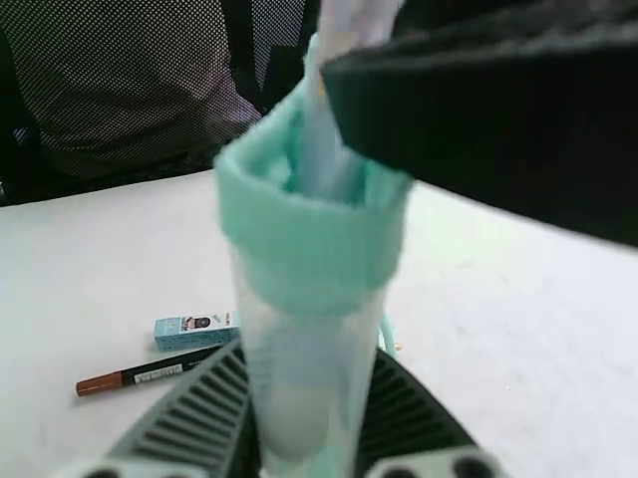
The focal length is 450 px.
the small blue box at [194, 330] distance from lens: 302 millimeters.
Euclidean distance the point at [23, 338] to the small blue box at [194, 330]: 121 millimeters.
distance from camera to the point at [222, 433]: 87 millimeters.
